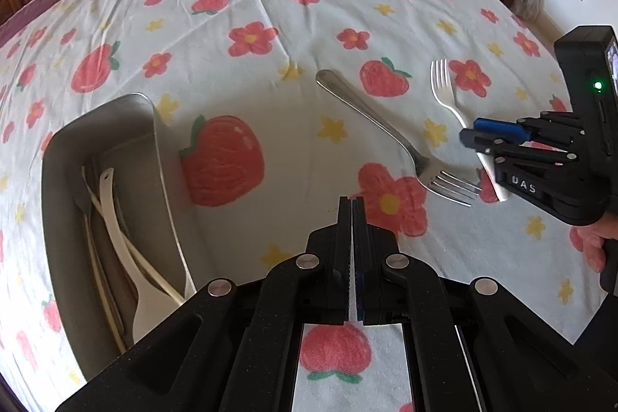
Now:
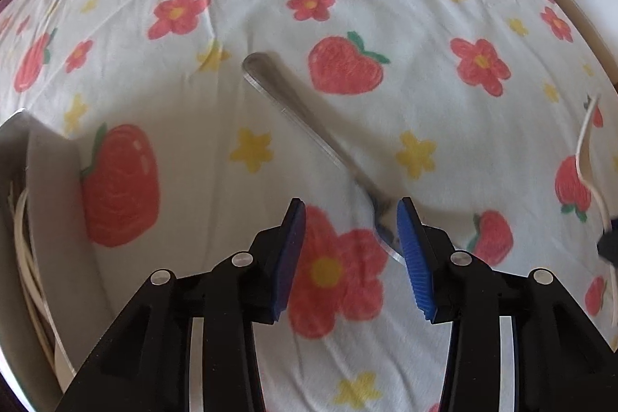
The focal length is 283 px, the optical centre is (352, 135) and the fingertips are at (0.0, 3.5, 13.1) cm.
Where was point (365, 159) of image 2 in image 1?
[407, 135]
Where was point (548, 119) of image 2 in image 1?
[521, 111]
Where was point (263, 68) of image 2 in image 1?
[331, 80]
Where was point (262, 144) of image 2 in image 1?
[339, 127]
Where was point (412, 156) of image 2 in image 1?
[433, 133]
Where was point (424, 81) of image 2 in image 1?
[434, 88]
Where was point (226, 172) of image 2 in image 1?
[317, 144]
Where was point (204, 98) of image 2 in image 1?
[291, 98]
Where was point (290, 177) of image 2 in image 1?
[361, 146]
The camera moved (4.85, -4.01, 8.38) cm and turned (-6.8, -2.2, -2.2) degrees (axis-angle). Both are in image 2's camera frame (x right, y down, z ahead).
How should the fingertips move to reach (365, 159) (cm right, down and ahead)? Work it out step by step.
Match in image 1: (407, 135)
Lens distortion: small
Corrected for the turn = (407, 135) rotated by (6.8, 2.2, 2.2) degrees = (419, 103)
Parallax in y = 103 − 159 = -56 px
Pixels from centre = 103 − 135 = -32 px
Depth = (focal length × move down − pixels from centre × move ahead) ÷ parallax = (283 × (-4.01) − (-32) × 8.38) ÷ (-56) = (-1134.83 − (-268.16)) ÷ (-56) = -866.67 ÷ (-56) = 15.5 cm
Right of the camera = (x − centre x) × depth ÷ focal length = (365 − 352) × 15.5 ÷ 283 = 0.7 cm
Down from the camera = (y − centre y) × depth ÷ focal length = (159 − 135) × 15.5 ÷ 283 = 1.3 cm
Offset = (right, down, depth) − fingertips = (0.7, 1.3, 15.5) − (0.0, 3.5, 13.1) = (0.7, -2.2, 2.4) cm
Between the fingers? no
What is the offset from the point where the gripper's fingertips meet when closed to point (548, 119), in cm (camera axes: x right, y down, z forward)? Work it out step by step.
Match in image 1: (521, 111)
Lens distortion: noticeable, but triangulation still works here
Corrected for the turn = (521, 111) rotated by (6.8, 2.2, 2.2) degrees = (541, 83)
Parallax in y = 83 − 119 = -36 px
Pixels from centre = 83 − 135 = -52 px
Depth = (focal length × move down − pixels from centre × move ahead) ÷ parallax = (283 × (-4.01) − (-52) × 8.38) ÷ (-36) = (-1134.83 − (-435.76)) ÷ (-36) = -699.07 ÷ (-36) = 19.4 cm
Right of the camera ≈ 16.4 cm
Down from the camera ≈ -1.3 cm
Offset = (right, down, depth) − fingertips = (16.4, -1.3, 19.4) − (0.0, 3.5, 13.1) = (16.4, -4.8, 6.3) cm
Between the fingers? no
